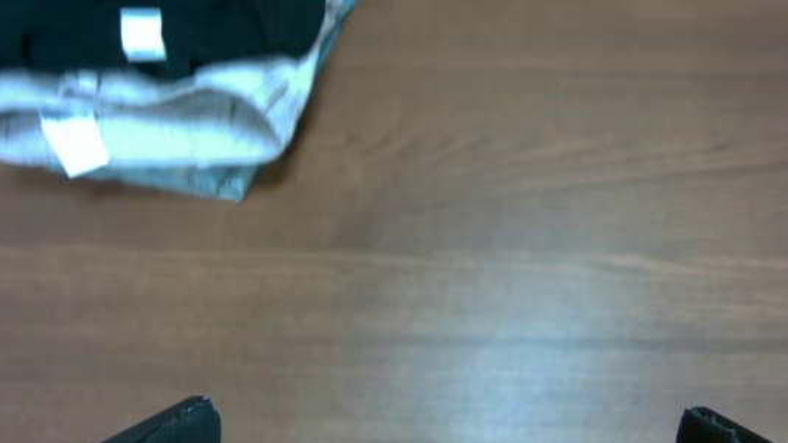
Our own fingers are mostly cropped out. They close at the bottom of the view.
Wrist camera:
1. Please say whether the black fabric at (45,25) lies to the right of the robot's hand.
no
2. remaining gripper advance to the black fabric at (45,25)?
approx. 0.321 m
